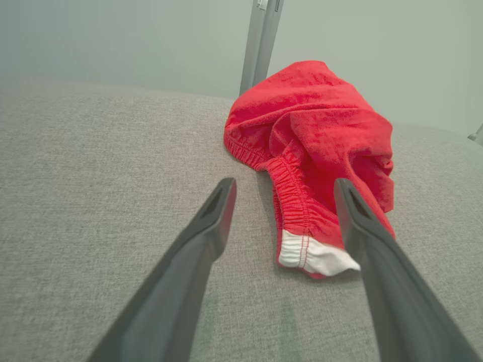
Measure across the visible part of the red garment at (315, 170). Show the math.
Actual span ~ 9.9 cm
Opposite edges: (273, 190), (390, 137)
Span in the image = sqrt((390 - 273)**2 + (190 - 137)**2) = 128 px
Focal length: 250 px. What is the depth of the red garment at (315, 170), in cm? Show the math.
Depth = focal length * actual span / span in the image = 250 * 9.9 / 128 = 19.3 cm
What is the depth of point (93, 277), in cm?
13.3
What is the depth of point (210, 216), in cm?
8.6
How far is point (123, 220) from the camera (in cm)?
16.3
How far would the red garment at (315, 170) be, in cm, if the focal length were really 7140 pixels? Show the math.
Depth = focal length * actual span / span in the image = 7140 * 9.9 / 128 = 552.2 cm
